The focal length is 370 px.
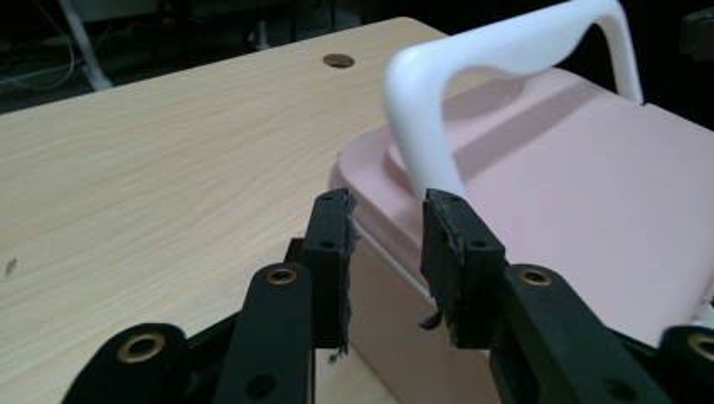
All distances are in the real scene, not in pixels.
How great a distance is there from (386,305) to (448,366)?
1.65 inches

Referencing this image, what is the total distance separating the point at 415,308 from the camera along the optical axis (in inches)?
6.86

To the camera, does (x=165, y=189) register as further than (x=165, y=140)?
No

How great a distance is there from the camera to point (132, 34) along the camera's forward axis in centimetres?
178.3

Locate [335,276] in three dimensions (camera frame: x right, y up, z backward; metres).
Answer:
(-0.004, -0.015, -0.076)

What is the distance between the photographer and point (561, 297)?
6.4cm

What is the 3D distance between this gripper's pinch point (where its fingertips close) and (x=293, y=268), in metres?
0.047

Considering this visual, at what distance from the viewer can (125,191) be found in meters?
0.338

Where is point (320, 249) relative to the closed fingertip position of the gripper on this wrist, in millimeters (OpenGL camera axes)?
(-17, -2, 39)

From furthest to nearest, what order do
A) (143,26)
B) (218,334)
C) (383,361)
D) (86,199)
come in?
(143,26), (86,199), (383,361), (218,334)

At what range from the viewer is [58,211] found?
314mm

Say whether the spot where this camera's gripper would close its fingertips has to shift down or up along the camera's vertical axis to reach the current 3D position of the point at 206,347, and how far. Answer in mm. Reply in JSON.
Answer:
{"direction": "down", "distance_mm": 17}

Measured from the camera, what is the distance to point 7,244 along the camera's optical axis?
0.288 m

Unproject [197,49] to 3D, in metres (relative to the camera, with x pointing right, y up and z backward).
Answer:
(-0.782, 0.750, -1.784)

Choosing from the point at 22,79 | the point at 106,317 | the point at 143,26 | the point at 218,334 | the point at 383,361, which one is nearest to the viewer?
the point at 218,334

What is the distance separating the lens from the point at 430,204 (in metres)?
0.096

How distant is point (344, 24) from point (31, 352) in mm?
2268

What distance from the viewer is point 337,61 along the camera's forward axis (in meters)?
0.587

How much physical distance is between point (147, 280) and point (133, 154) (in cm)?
15.9

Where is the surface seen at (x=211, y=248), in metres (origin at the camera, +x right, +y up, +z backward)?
(-0.122, -0.039, -0.306)

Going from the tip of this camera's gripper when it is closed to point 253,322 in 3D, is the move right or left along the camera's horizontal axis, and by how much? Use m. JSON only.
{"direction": "left", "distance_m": 0.026}

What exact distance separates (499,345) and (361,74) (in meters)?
0.516

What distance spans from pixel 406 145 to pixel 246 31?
1994 millimetres

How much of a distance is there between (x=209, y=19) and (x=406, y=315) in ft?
4.181

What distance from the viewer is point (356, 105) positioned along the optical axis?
48.1 cm

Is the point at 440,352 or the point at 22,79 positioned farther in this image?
the point at 22,79
